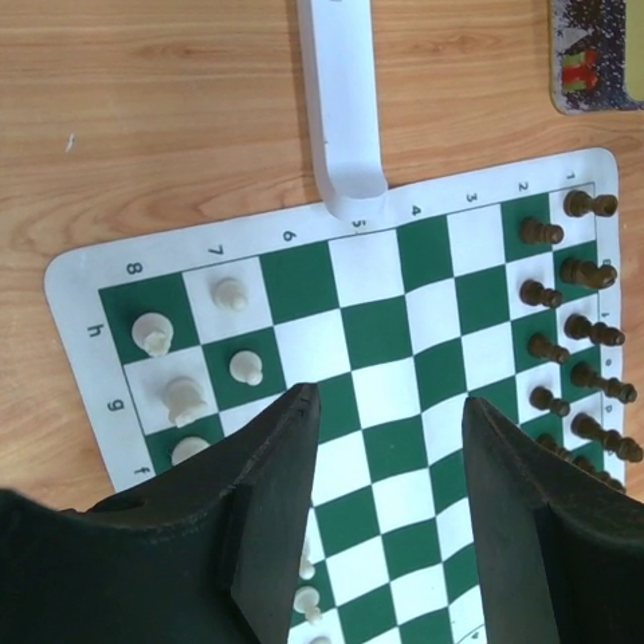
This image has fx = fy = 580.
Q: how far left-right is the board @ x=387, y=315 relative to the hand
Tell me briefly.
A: Best guess: 0.4 centimetres to the left.
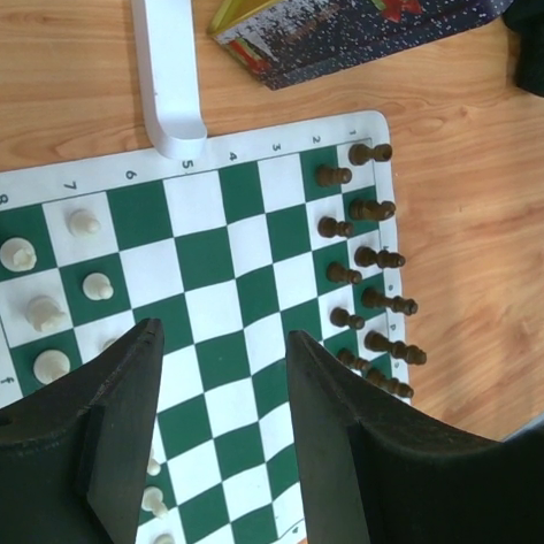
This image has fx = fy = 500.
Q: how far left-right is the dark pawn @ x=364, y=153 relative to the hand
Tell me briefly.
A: Best guess: 10.2 centimetres to the right.
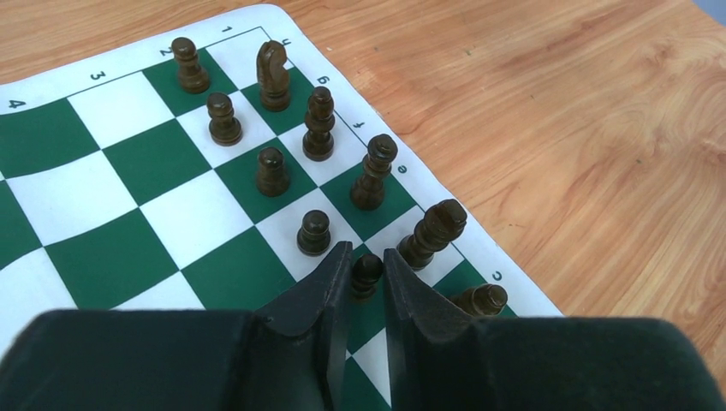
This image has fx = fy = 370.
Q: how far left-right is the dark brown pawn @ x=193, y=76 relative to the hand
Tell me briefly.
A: Best guess: 9.4 centimetres to the left.
